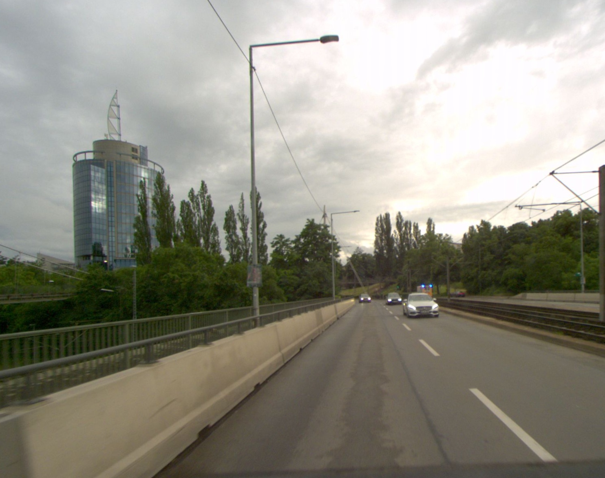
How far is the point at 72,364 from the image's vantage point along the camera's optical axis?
573 cm

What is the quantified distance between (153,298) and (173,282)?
342 cm

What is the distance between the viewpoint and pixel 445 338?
1154cm

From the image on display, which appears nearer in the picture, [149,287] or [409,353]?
[409,353]

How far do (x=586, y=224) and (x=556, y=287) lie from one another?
3101 cm

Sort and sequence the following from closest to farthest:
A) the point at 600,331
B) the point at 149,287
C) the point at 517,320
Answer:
the point at 600,331 < the point at 517,320 < the point at 149,287

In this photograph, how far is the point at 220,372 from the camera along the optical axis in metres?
5.09

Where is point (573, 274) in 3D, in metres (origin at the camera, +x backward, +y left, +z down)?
(-42.32, -35.01, 4.18)

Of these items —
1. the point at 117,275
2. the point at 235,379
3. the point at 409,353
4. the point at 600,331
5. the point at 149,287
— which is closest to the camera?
the point at 235,379

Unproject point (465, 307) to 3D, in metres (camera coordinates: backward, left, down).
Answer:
(-30.09, -14.31, 5.85)

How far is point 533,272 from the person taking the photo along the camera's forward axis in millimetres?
48200

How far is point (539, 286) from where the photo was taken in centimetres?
4806

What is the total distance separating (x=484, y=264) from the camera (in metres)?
69.1

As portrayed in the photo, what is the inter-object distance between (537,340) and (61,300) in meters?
71.9

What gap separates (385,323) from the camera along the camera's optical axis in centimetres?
1815

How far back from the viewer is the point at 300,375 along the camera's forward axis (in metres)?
7.54

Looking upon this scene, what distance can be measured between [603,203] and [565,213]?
64565 millimetres

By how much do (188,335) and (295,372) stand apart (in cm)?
276

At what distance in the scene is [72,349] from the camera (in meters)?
5.78

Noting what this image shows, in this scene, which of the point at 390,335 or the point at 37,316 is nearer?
the point at 390,335

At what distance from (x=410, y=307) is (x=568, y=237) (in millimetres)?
50656

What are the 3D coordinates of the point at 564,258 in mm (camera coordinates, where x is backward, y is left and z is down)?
(-45633, -36035, 2250)

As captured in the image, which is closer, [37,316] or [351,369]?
[351,369]
